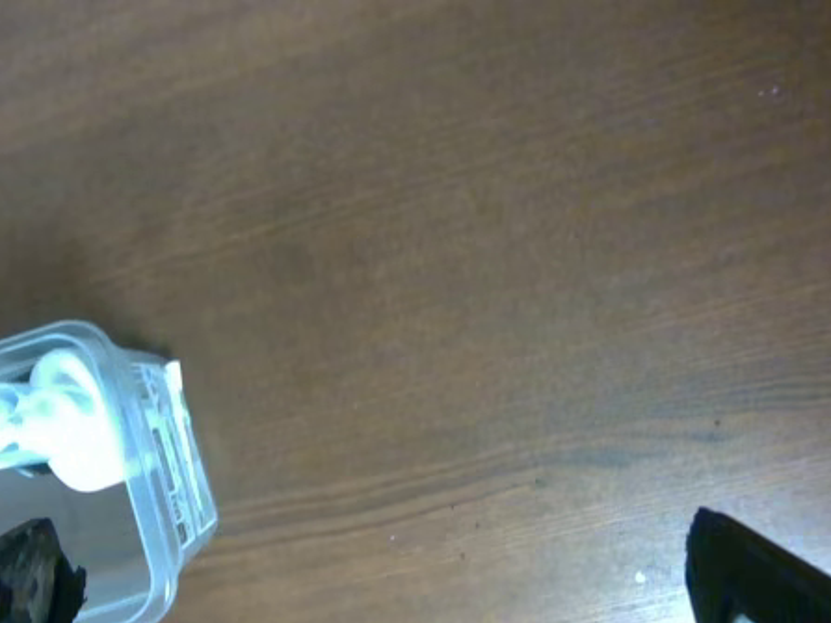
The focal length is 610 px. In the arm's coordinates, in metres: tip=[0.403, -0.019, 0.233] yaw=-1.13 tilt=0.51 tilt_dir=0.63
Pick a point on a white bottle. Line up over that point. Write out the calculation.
White bottle: at (41, 421)
Going straight down, the gripper lands at: (399, 428)
Offset right in the picture ~ -0.142 m
Offset up in the picture ~ 0.010 m
Picture right, in the arm's axes = (cos(yaw), sin(yaw)) = (cos(-1.13), sin(-1.13)) = (0.427, -0.904)
Picture up, in the arm's axes = (-sin(yaw), cos(yaw)) = (0.904, 0.427)
Move = offset right * picture right + offset up * picture up = -0.142 * (0.427, -0.904) + 0.010 * (0.904, 0.427) = (-0.052, 0.133) m
Target = tip + move = (0.403, -0.019) + (-0.052, 0.133) = (0.351, 0.114) m
Length of the move = sqrt((-0.052)**2 + 0.133**2) = 0.143 m
Lined up before the move (within 0.02 m)? 0.143 >= 0.02, so no
